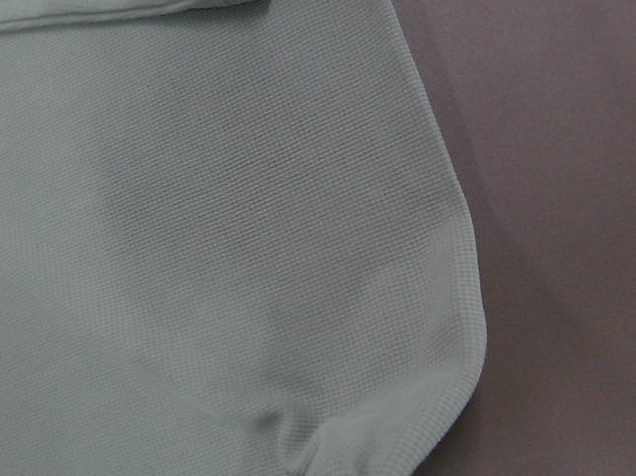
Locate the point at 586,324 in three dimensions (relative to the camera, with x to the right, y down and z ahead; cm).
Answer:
(10.7, 3.4, 20.7)

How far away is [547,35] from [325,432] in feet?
0.615

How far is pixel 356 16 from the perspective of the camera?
22.7cm

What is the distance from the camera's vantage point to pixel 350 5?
0.228m

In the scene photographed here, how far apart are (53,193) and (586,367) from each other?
0.250m

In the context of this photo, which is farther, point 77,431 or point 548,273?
point 77,431

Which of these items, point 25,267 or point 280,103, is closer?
point 280,103

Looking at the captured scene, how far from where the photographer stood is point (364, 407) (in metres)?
0.217

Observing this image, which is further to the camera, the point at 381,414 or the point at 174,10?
the point at 174,10

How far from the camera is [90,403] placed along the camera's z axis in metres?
0.247

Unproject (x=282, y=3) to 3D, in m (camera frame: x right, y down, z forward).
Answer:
(-0.016, -0.105, 0.234)

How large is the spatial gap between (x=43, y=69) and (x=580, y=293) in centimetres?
26.6

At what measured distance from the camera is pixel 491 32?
218 millimetres

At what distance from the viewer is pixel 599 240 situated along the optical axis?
0.207 meters

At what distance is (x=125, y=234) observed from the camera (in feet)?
0.804

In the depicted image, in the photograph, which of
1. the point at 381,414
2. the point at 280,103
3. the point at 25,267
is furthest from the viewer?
the point at 25,267

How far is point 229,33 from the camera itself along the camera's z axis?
239 millimetres

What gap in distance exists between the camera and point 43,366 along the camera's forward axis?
252mm

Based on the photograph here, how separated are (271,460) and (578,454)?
12.6 centimetres

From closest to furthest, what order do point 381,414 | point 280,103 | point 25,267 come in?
point 381,414, point 280,103, point 25,267

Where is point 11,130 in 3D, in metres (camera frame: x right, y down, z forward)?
(-0.152, -0.054, 0.260)

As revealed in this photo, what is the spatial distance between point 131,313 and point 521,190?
0.180 metres

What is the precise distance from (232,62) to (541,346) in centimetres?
18.1
